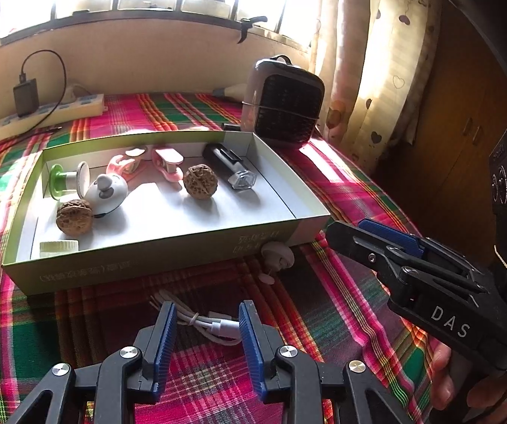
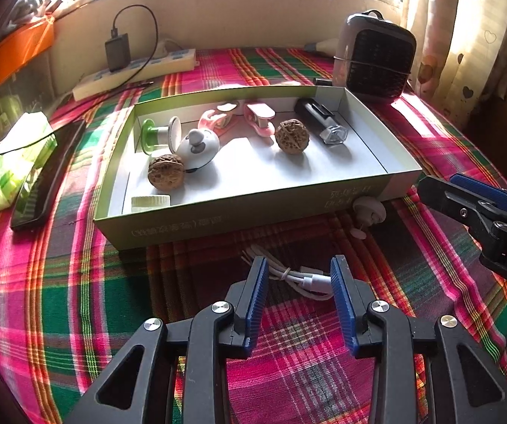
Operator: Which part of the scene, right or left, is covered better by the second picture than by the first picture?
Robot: Left
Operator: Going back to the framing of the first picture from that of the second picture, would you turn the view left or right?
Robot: Right
